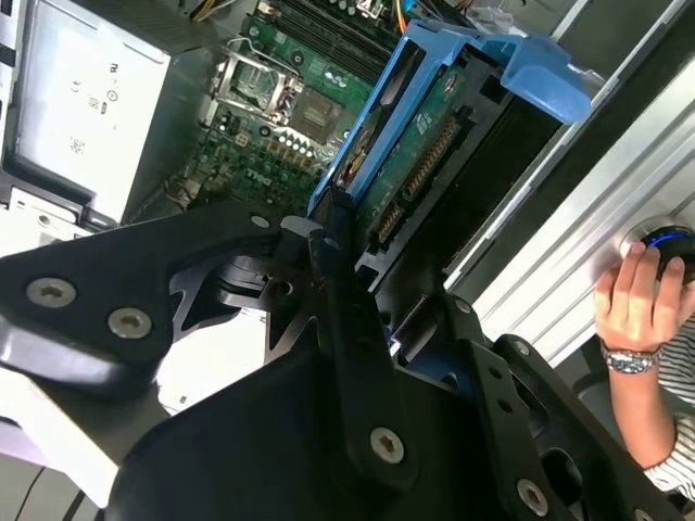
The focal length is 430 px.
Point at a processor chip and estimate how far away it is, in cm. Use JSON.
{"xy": [317, 114], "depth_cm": 40.8}
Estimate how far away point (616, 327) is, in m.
0.491
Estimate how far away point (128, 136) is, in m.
0.284
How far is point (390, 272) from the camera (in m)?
0.135
